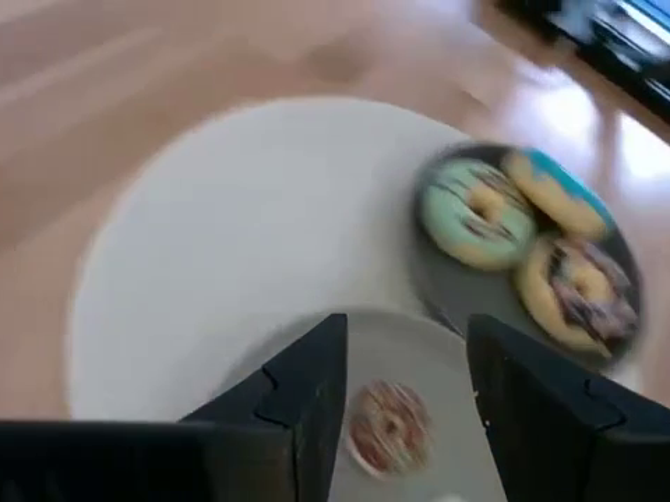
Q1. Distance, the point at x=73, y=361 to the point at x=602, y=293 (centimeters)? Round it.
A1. 33 centimeters

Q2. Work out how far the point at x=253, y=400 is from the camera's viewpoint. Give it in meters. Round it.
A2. 0.06 meters

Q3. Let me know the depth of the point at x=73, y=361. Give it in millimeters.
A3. 223 millimeters

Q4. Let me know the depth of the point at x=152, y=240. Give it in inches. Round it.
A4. 10 inches

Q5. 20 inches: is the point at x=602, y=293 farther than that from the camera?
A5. no

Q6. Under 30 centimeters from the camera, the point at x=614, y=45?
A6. no

